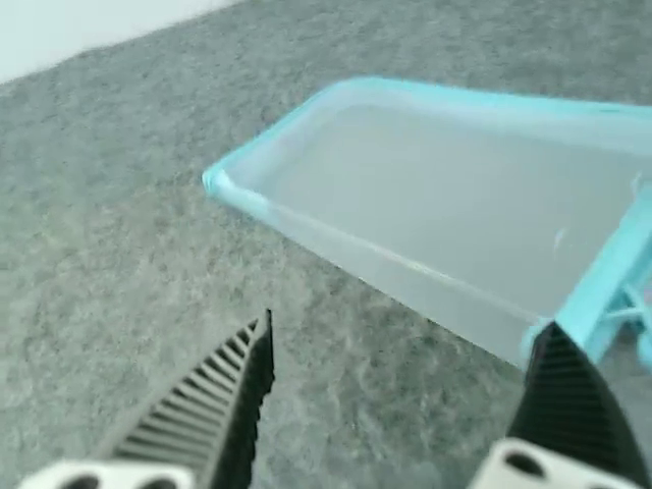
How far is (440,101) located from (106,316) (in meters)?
0.218

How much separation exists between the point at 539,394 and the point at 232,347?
0.065 meters

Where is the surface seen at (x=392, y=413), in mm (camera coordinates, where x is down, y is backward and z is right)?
(71, -190, 30)

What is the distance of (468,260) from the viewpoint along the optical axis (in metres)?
0.209

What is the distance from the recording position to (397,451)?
0.183 metres

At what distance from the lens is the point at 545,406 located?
3.27 inches

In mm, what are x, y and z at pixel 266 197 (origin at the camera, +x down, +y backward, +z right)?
(-24, -248, -28)

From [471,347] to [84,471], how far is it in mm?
158

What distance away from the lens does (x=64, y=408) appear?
0.704ft

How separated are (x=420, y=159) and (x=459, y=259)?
67 millimetres

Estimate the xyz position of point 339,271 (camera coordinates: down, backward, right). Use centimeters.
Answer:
(1.5, -21.8, 1.0)

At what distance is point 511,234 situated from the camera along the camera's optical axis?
0.694 feet

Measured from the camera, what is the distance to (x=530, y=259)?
0.204 meters

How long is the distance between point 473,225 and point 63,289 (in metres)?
0.209

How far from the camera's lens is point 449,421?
185 mm

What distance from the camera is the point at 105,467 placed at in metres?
0.072

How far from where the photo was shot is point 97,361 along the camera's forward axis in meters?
0.221

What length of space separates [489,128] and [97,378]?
23.5 centimetres
